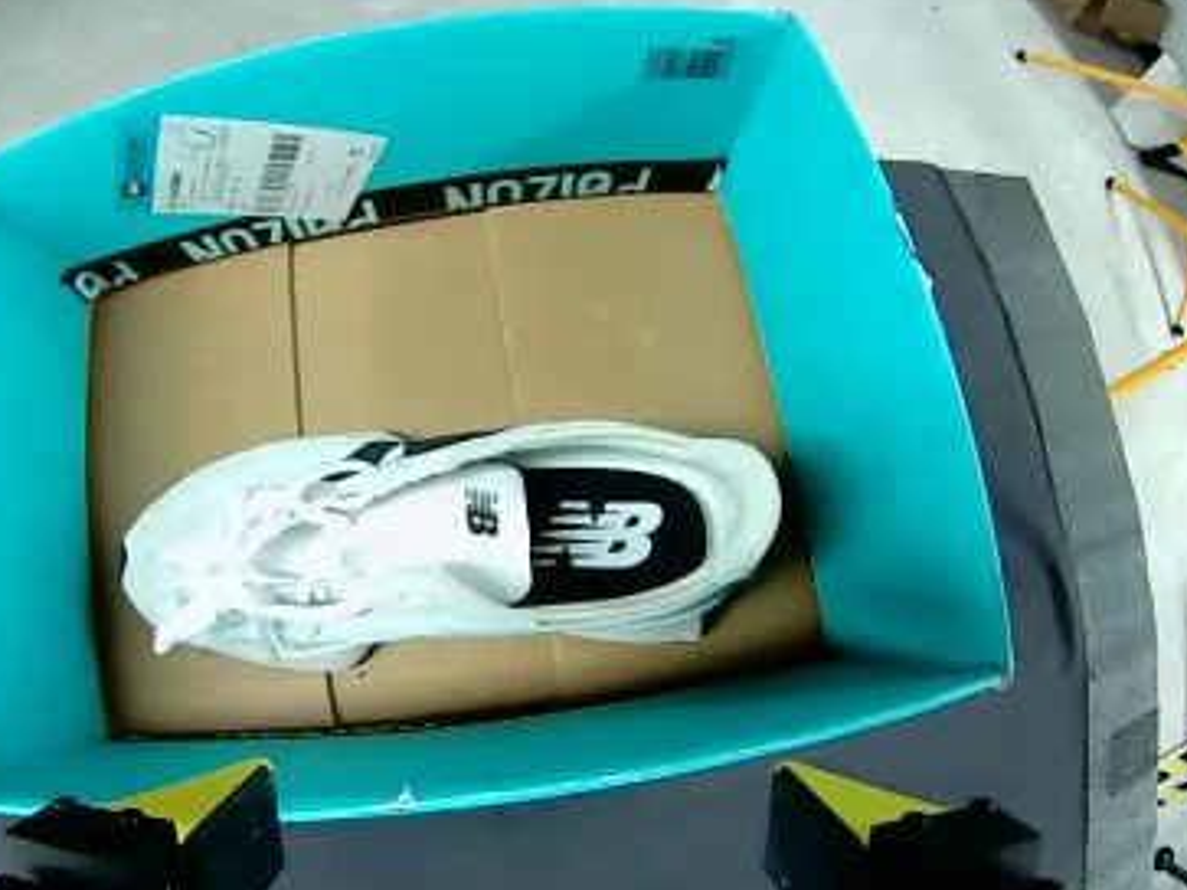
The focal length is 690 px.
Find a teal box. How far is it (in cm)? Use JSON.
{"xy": [626, 93], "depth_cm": 27.4}
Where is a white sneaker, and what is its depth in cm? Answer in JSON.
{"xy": [299, 551], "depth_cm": 25.7}
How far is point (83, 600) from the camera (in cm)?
32.2
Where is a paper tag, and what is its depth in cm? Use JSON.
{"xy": [220, 168], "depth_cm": 27.7}
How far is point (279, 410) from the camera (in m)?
0.35
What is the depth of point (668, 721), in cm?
24.4
